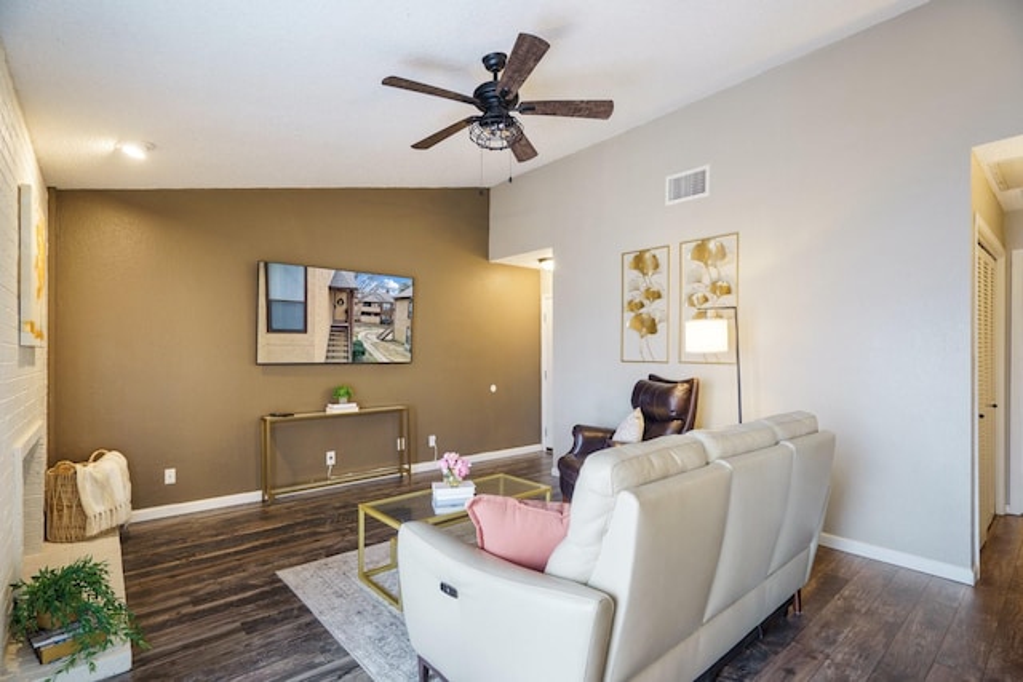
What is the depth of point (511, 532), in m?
1.765
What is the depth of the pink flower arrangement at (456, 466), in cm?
307.2
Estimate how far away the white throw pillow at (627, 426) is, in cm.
397.1
